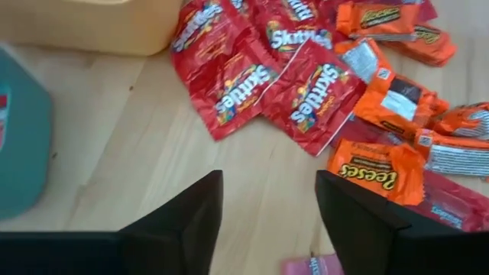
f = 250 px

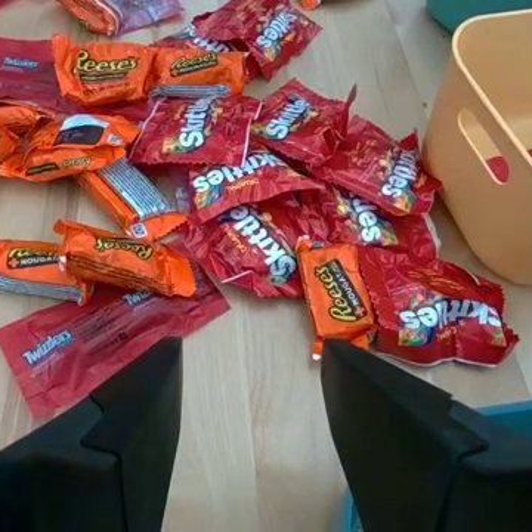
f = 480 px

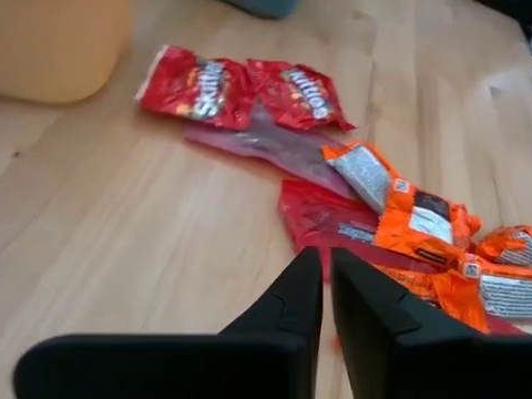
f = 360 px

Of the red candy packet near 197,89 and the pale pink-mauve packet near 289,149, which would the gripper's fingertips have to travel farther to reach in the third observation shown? red candy packet
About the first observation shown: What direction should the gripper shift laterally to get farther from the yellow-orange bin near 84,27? right
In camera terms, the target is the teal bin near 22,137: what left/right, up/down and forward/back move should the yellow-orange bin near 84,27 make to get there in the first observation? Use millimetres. 34 left; 84 down; 14 back
